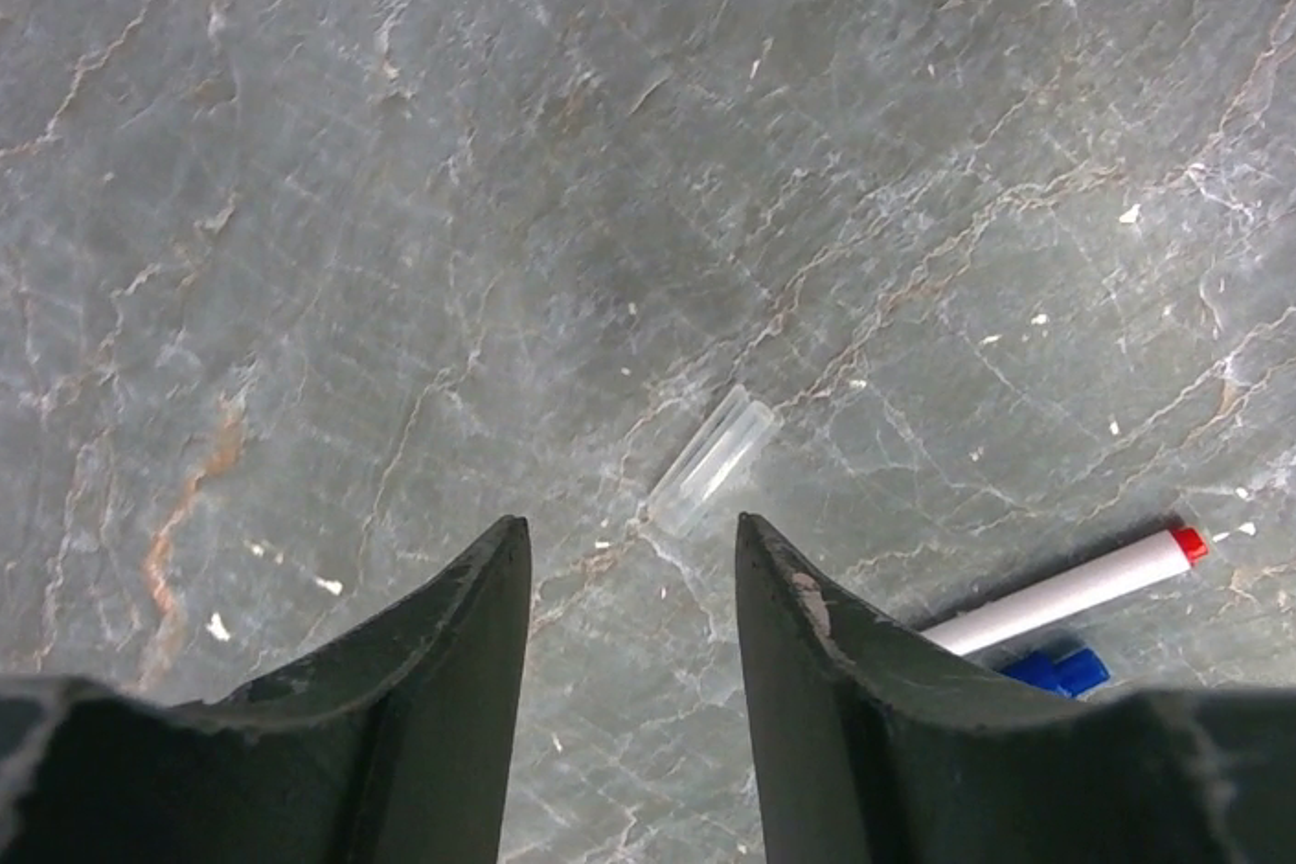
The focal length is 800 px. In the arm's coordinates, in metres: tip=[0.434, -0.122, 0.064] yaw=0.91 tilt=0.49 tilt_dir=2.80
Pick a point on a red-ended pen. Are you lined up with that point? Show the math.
Red-ended pen: pixel (1162, 556)
Spot straight below the gripper: (666, 416)
Error right in the image ≈ 0.117 m
Error up in the image ≈ -0.025 m
Image right, in the arm's axes = (cos(yaw), sin(yaw)) = (cos(0.91), sin(0.91)) = (0.614, 0.790)
Image up, in the arm's axes = (-sin(yaw), cos(yaw)) = (-0.790, 0.614)
Move = error right × image right + error up × image up = 0.117 × (0.614, 0.790) + (-0.025) × (-0.790, 0.614) = (0.092, 0.077) m
Target = tip + move = (0.434, -0.122) + (0.092, 0.077) = (0.526, -0.045) m
Distance to move = √(0.092² + 0.077²) = 0.120 m
Lined up (within 0.02 m)? 0.120 ≥ 0.02, so no
